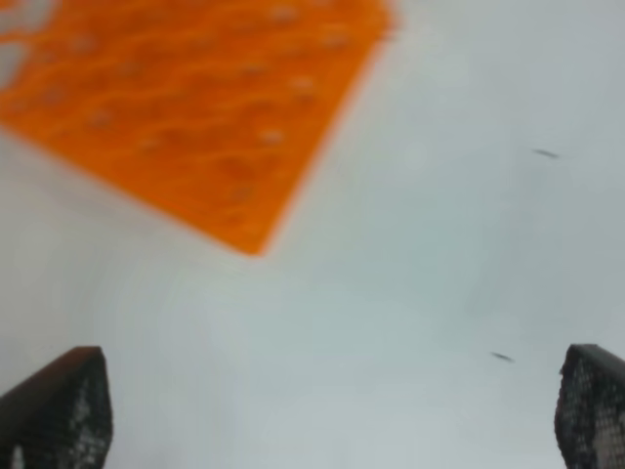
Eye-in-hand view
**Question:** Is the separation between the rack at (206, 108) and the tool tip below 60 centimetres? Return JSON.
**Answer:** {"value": true}

